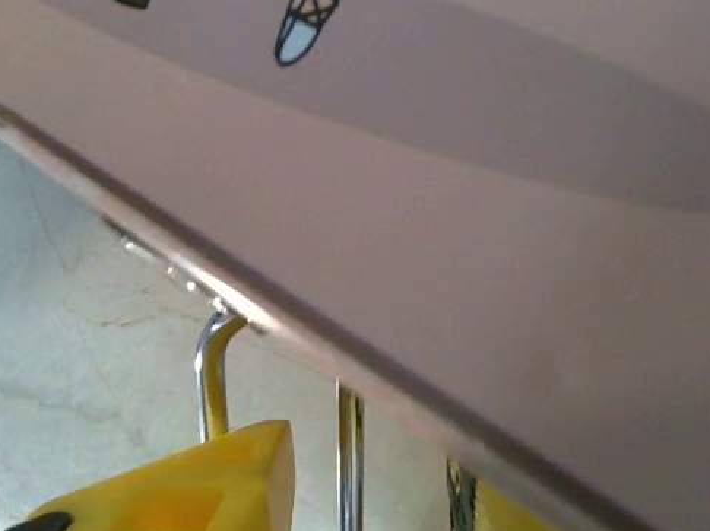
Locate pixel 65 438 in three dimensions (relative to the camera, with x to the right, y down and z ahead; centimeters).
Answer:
(-8.8, 5.3, 17.7)

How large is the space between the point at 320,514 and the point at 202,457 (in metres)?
0.06

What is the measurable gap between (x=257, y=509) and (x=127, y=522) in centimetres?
1.5

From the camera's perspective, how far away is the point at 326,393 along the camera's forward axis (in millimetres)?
137

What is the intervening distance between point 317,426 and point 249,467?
0.201ft

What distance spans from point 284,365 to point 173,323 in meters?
0.04

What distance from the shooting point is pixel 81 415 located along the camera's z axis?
0.17 meters

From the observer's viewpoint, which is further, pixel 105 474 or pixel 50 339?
pixel 50 339

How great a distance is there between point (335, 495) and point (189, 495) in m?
0.07

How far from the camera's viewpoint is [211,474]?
0.247ft

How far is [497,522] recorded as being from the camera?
64 mm

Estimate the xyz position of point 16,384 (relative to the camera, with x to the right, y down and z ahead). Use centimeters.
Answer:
(-11.2, 3.9, 19.2)

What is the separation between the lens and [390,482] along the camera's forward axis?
127 mm

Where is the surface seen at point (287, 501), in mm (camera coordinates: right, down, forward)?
(-10, 36, 90)

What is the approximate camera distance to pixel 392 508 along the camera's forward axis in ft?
0.41

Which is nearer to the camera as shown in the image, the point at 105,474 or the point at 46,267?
the point at 105,474

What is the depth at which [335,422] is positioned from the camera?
13.5 cm

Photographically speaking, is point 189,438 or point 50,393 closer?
point 189,438

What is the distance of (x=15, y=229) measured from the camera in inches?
8.13

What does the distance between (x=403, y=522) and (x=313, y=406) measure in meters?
0.03

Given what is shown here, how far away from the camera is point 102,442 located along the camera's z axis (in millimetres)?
169
